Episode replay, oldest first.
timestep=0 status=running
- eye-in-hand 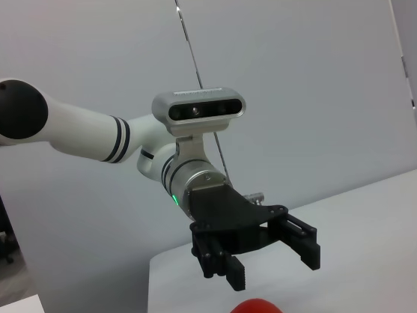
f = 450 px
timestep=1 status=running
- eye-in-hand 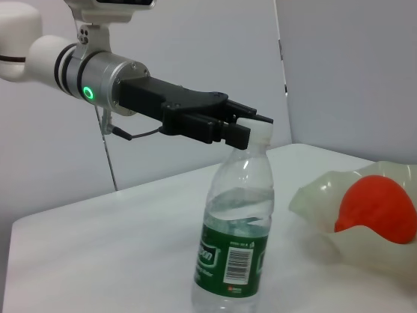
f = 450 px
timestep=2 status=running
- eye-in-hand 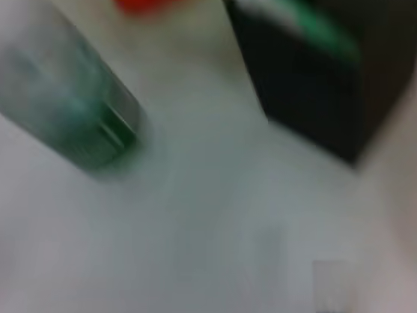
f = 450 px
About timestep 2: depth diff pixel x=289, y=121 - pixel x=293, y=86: 47 millimetres.
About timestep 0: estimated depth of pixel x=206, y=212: 415 millimetres.
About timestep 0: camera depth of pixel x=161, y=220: 873 millimetres.
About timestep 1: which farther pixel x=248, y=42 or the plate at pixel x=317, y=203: Pixel x=248, y=42.
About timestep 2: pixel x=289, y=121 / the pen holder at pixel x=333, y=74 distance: 85 millimetres.
